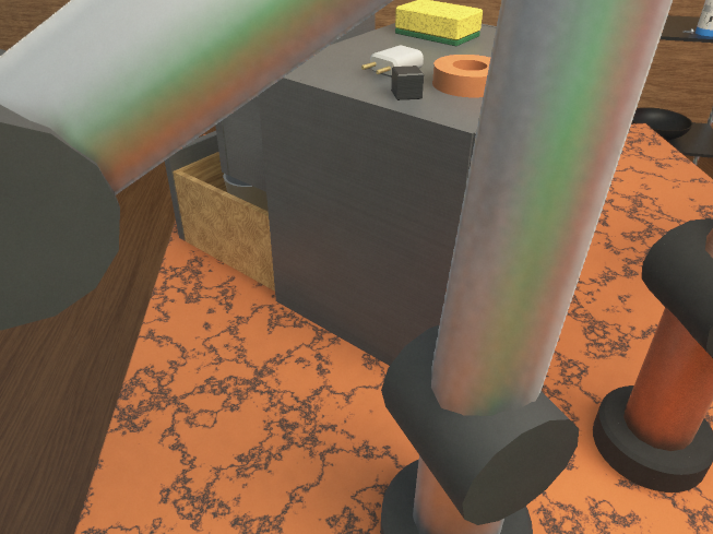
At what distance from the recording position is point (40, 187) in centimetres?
23.0

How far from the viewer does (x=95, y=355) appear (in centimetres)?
176.2

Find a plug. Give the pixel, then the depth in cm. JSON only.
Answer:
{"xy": [394, 59], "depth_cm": 56.3}

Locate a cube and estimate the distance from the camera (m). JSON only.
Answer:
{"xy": [407, 82], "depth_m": 0.517}

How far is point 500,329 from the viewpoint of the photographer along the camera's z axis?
335mm

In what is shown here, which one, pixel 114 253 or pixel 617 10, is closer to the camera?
pixel 617 10

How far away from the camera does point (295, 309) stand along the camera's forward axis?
2.457ft

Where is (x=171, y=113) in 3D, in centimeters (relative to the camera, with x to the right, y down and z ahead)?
(-7.3, -6.1, 23.2)

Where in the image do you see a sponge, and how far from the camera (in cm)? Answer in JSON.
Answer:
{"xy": [438, 22], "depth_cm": 65.9}

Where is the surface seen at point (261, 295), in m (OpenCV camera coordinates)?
(-0.124, 0.037, 0.778)

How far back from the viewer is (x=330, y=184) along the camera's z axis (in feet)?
1.967

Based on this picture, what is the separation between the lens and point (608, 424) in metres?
0.574

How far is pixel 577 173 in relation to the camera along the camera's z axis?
0.279 m

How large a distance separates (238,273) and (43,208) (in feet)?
1.911

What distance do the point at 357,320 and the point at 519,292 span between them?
1.222 ft

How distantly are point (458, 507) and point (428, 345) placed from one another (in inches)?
4.13

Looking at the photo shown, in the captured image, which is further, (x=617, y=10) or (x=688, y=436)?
(x=688, y=436)

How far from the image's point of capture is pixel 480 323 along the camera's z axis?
0.339 m

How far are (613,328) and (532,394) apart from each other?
0.417 metres
